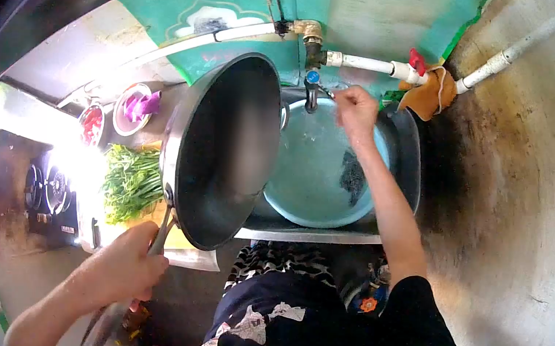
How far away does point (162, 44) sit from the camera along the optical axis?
0.376 meters

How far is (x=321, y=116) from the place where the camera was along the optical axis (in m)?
0.596

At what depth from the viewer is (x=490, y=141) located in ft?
0.887

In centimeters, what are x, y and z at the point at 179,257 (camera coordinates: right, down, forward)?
(-26.4, 21.8, 52.4)

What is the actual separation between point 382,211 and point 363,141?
0.123 m

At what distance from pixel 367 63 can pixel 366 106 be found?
7.7 cm

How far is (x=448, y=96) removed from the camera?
32.0cm

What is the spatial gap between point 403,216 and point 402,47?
32.2cm

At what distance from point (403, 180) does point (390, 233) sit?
292 mm

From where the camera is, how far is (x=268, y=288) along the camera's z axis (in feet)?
1.383

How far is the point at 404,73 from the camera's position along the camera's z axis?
1.037 feet

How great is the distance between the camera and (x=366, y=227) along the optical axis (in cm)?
57.6

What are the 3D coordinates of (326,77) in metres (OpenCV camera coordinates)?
(0.119, -0.239, 0.511)

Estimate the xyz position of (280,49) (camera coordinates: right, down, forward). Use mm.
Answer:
(3, -283, 457)

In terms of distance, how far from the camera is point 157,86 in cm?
57.9

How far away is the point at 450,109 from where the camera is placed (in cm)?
38.7

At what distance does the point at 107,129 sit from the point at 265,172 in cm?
53.2
